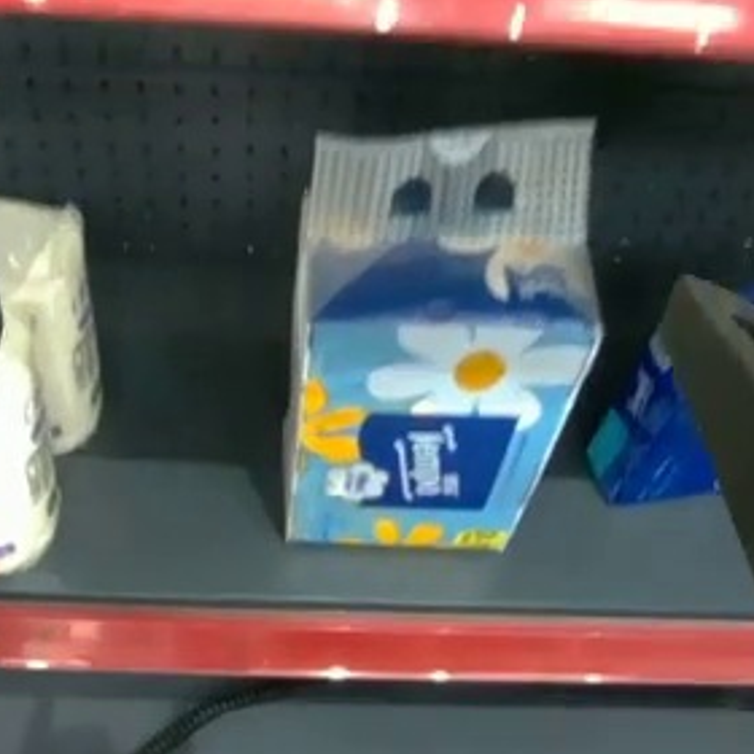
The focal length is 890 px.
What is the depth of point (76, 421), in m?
0.56
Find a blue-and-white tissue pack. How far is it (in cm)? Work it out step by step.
Position in the image: (448, 362)
Edge pixels: (296, 327), (600, 337)
Apparent size = √((600 - 296)² + (337 - 327)²) = 304 px
Physical size ≈ 14.0 cm
Distance from the camera = focal length × physical size / apparent size = 890 × 14.0 / 304 = 41.0 cm
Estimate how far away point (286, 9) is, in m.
0.21
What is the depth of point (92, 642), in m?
0.52
